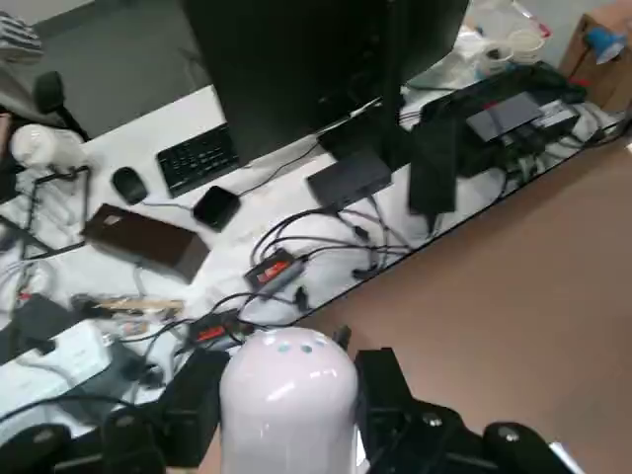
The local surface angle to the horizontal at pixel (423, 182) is 27 deg.
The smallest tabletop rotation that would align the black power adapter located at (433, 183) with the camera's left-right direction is 81 deg.
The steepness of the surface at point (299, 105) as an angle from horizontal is 84 deg.
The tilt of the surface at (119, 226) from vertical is 88 deg.
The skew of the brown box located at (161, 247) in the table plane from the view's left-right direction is 22 deg.
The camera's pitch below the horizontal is 57 deg.
